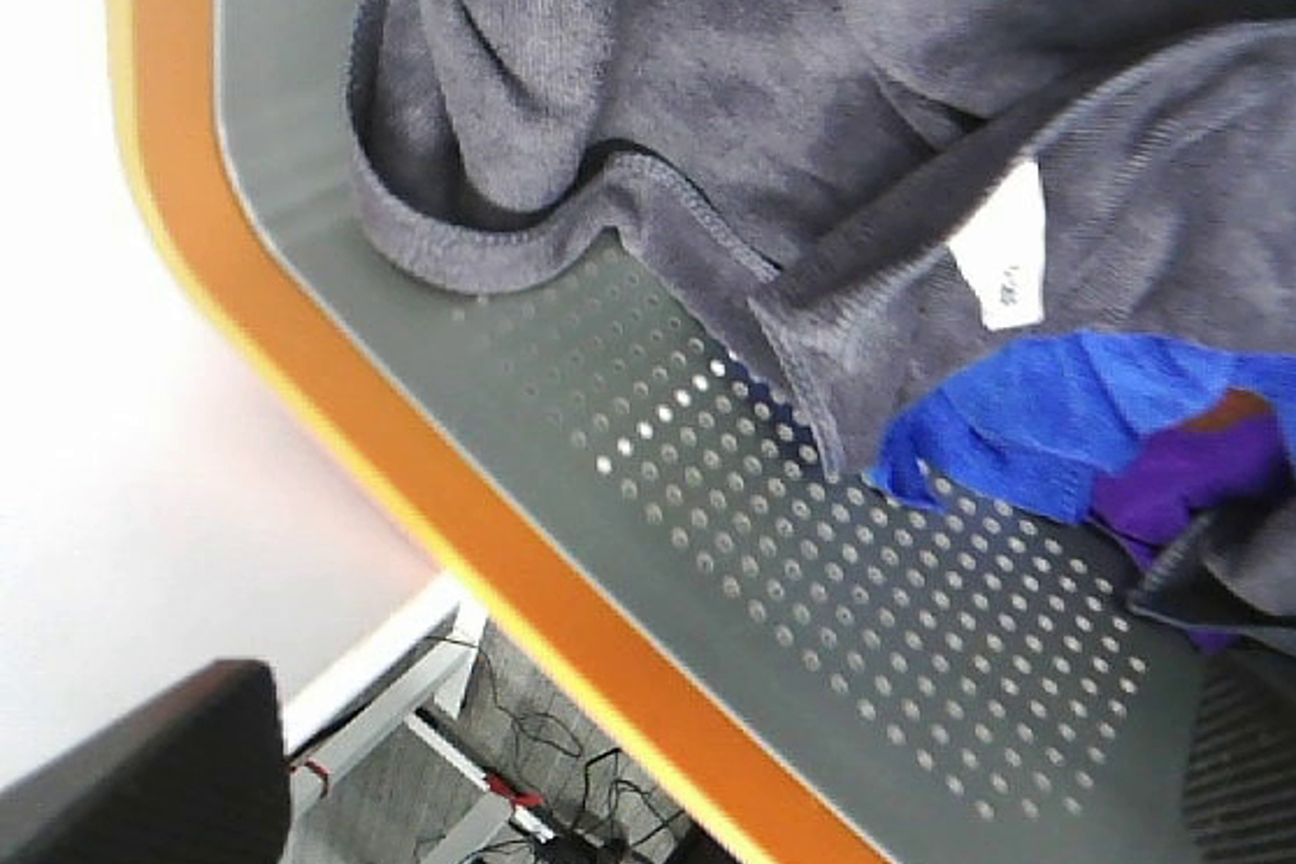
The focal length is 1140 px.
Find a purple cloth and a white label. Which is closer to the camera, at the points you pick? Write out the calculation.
Purple cloth: pixel (1185, 477), depth ≈ 36.2 cm
White label: pixel (1004, 256), depth ≈ 25.5 cm
Compare the depths: 25.5 < 36.2
Closer to the camera: white label
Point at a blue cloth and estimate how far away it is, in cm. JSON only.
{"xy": [1092, 407], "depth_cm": 32.9}
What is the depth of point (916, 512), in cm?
37.1
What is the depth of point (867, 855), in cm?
28.2
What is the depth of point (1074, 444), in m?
0.340
